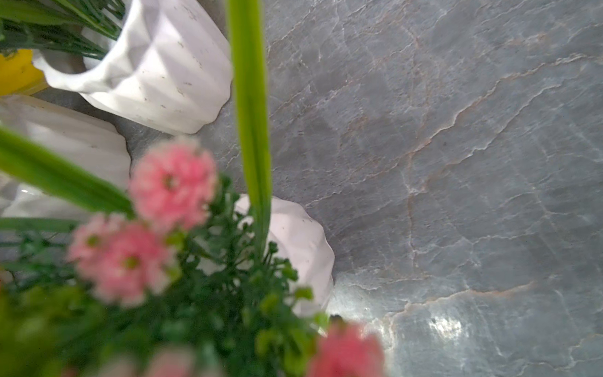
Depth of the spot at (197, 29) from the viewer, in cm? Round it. 15 centimetres.
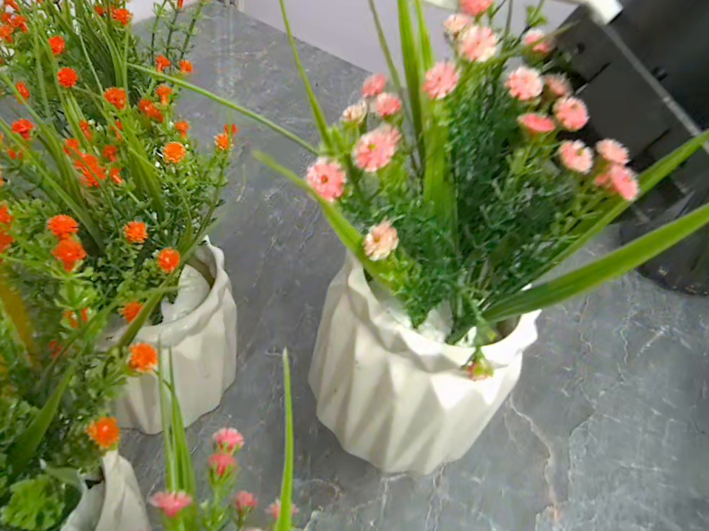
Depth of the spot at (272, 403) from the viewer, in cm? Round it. 34 centimetres.
